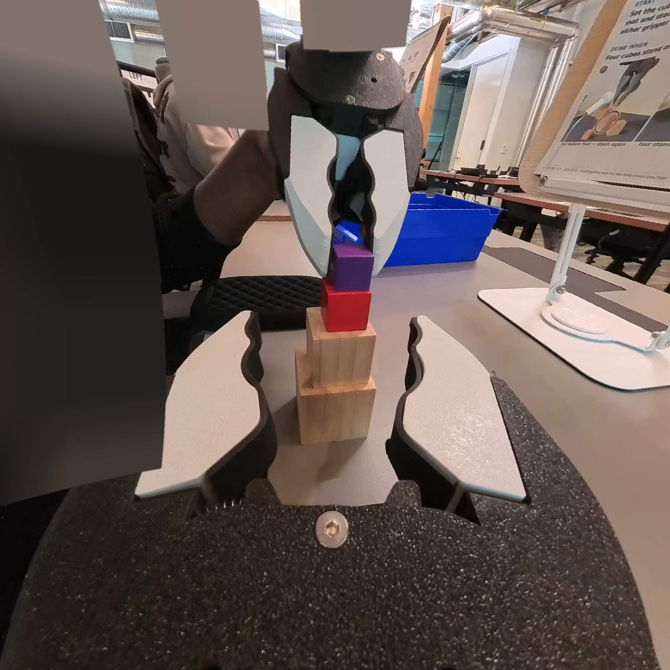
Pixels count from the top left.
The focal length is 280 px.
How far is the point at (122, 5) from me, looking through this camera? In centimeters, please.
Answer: That's 416.4 cm.
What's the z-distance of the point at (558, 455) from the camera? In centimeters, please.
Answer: Its depth is about 6.6 cm.
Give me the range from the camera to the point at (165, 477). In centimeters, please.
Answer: That's 6.1 cm.
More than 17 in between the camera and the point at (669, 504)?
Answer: No
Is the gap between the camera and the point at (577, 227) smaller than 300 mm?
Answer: No
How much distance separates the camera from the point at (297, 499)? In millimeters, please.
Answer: Looks like 173 mm.
